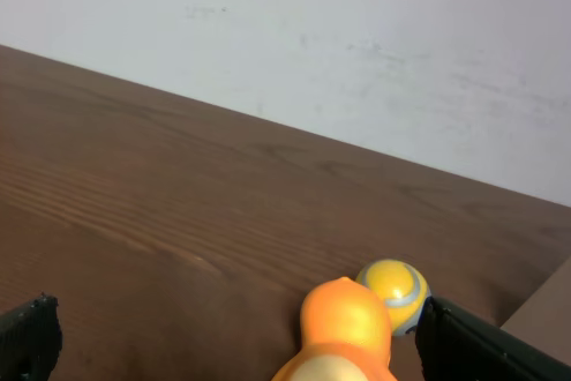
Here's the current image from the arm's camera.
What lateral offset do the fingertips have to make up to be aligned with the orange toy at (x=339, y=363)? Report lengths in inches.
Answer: Best guess: 2.3 inches right.
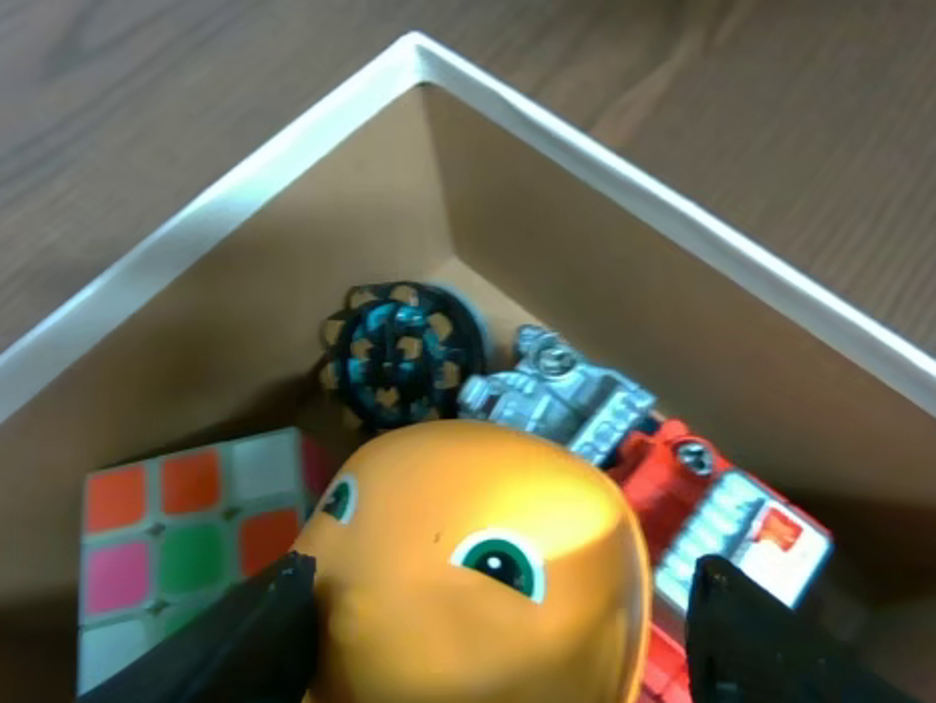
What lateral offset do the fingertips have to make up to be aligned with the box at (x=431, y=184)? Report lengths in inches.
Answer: Best guess: 0.7 inches left.
